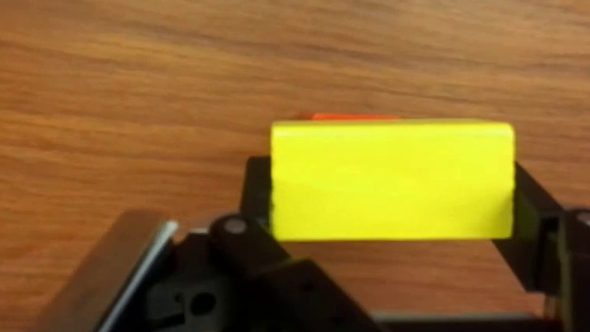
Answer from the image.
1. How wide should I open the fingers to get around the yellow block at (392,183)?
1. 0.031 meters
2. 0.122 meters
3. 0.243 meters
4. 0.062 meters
1.
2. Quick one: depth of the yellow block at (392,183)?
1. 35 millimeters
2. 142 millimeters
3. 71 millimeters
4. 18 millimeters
2.
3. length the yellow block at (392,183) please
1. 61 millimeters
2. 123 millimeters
1.
